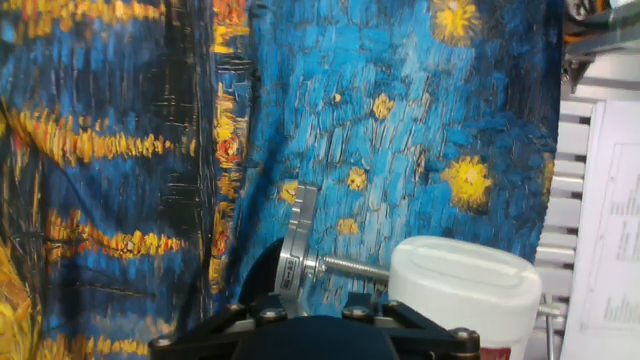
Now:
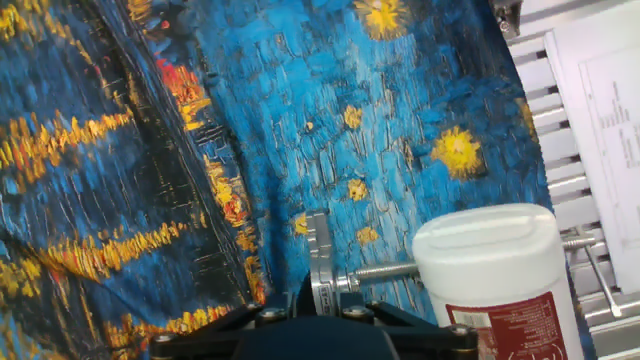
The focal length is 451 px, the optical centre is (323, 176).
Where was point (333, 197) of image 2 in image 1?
[330, 177]
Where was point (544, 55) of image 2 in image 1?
[587, 122]
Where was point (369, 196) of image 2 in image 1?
[365, 190]
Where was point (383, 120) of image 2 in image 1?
[410, 121]
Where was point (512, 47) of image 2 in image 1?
[563, 102]
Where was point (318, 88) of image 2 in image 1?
[360, 64]
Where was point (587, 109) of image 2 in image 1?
[604, 190]
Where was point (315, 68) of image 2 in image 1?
[366, 43]
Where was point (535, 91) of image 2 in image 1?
[563, 153]
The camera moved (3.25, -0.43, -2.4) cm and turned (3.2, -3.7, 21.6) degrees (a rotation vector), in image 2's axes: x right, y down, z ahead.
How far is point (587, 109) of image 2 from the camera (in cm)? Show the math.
Same point in image 1: (604, 190)
Lens distortion: small
Without the rotation = (604, 190) rotated by (-3.2, 3.7, -21.6) degrees = (634, 101)
Parallax in x = 634 - 587 = 47 px
Pixels from centre = 634 - 323 = 311 px
Depth = (focal length * move right - pixels from centre * move ahead) / parallax = (451 * 3.25 - 311 * (-2.4)) / 47 = (1465.75 - (-746.4)) / 47 = 2212.15 / 47 = 47.1 cm
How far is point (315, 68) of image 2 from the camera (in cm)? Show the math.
Same point in image 1: (366, 43)
Lens distortion: small
Without the rotation = (366, 43) rotated by (-3.2, 3.7, -21.6) degrees = (347, 57)
Parallax in x = 347 - 315 = 32 px
Pixels from centre = 347 - 323 = 24 px
Depth = (focal length * move right - pixels from centre * move ahead) / parallax = (451 * 3.25 - 24 * (-2.4)) / 32 = (1465.75 - (-57.6)) / 32 = 1523.35 / 32 = 47.6 cm
